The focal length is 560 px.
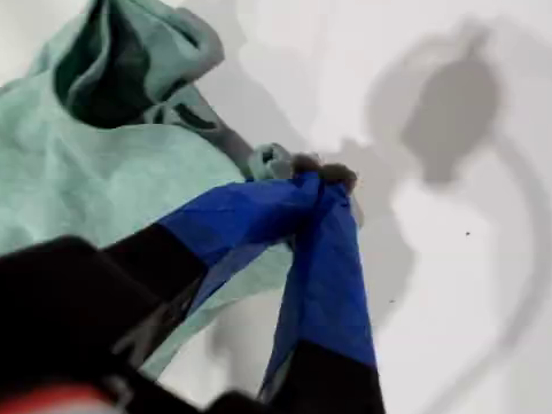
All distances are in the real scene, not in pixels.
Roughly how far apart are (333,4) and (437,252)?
12.5 cm

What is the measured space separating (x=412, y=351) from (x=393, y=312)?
2.0 cm

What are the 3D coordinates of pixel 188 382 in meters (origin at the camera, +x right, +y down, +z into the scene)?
(-0.044, 0.089, 0.286)

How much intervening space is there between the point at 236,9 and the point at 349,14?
0.055 m

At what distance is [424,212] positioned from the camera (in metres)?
0.252

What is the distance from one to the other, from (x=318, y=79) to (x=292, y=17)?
32 mm

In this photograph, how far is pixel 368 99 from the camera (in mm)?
258

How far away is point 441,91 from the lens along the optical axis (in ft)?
0.818

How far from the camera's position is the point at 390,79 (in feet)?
0.837

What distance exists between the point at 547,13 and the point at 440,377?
16.6 centimetres

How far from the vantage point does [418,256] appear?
25.3 cm

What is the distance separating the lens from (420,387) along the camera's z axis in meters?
0.254

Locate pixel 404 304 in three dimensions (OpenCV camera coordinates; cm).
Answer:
(5.9, 4.5, 25.5)

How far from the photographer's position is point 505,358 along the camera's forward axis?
24.4cm

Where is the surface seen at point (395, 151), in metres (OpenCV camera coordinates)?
(0.055, -0.025, 0.255)

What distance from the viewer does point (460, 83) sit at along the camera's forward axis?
0.247 meters

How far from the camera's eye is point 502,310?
0.244 meters

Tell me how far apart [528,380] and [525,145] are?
103mm
